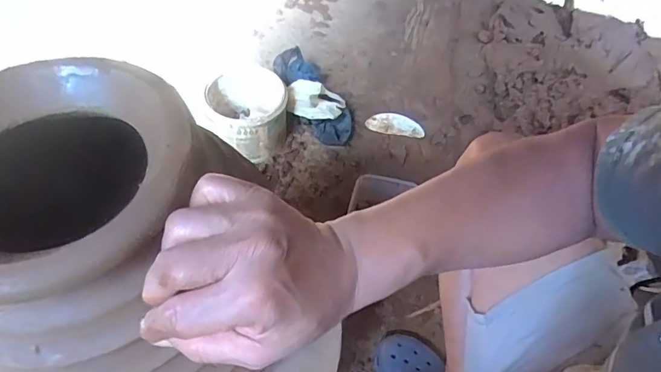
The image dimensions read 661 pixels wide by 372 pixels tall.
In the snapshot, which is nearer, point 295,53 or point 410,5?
point 295,53

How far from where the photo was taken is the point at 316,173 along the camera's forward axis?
3.290ft

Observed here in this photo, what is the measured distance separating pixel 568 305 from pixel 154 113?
465 millimetres

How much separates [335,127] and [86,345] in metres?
0.822

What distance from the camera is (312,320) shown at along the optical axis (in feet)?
0.842

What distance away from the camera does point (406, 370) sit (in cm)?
70.9

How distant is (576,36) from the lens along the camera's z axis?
43.20 inches

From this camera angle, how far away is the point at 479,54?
1.179m

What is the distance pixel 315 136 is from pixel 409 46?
39.3 centimetres

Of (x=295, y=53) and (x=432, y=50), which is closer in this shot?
(x=295, y=53)

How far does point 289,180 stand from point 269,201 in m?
0.719

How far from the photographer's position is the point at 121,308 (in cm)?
26.3

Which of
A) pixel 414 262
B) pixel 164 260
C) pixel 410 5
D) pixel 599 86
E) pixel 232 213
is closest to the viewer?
pixel 164 260

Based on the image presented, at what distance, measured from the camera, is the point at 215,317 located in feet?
0.760

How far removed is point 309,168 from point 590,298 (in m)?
0.633

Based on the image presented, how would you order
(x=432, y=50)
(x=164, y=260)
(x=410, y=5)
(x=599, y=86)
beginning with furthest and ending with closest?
(x=410, y=5), (x=432, y=50), (x=599, y=86), (x=164, y=260)

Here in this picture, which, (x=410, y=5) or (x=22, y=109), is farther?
(x=410, y=5)

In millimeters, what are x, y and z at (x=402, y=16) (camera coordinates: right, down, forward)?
(213, -503, 1333)

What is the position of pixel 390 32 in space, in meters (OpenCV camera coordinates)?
(0.170, -0.433, 1.273)

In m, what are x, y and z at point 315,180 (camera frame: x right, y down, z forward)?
(-0.033, -0.013, 0.991)

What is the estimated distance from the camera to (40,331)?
0.256m

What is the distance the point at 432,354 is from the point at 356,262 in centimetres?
52.9

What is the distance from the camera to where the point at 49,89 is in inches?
12.11
